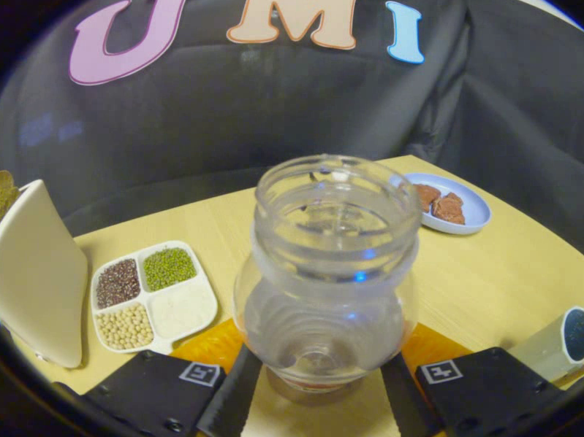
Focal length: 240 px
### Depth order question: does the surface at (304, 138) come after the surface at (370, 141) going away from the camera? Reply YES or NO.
NO

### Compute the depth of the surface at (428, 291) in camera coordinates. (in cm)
Approximately 24.0 cm

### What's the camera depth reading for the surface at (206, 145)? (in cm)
Approximately 46.5 cm

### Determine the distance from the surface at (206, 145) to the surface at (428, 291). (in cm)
Approximately 49.7 cm

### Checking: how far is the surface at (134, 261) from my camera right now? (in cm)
Approximately 25.5 cm

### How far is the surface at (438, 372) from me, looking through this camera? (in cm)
Approximately 5.6 cm

